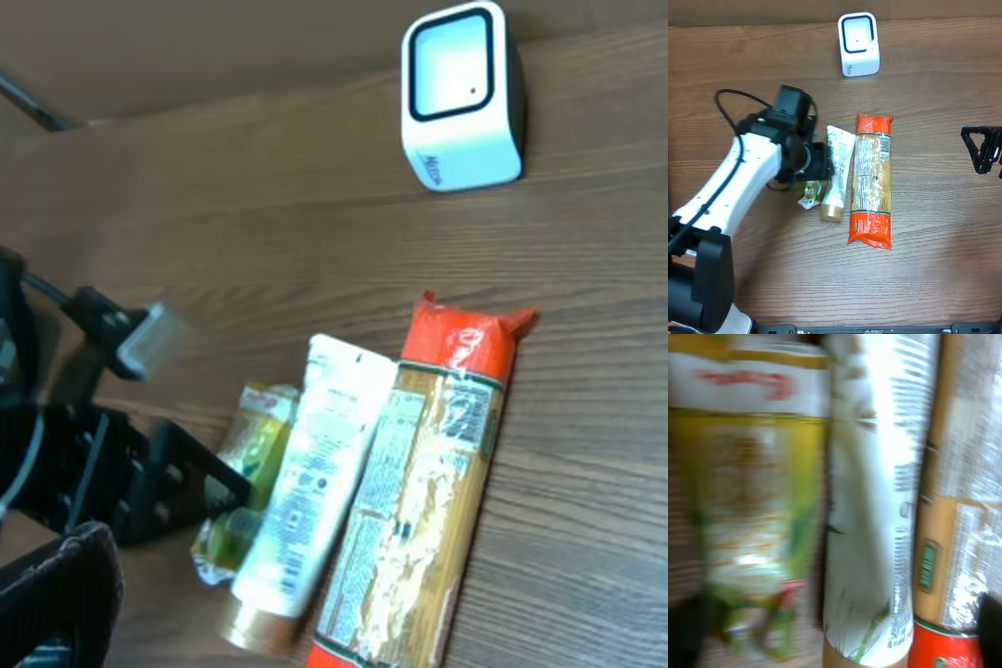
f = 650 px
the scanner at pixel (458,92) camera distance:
48.4 centimeters
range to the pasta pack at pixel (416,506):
39.8 centimeters
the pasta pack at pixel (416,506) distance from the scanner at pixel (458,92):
30.8 centimeters
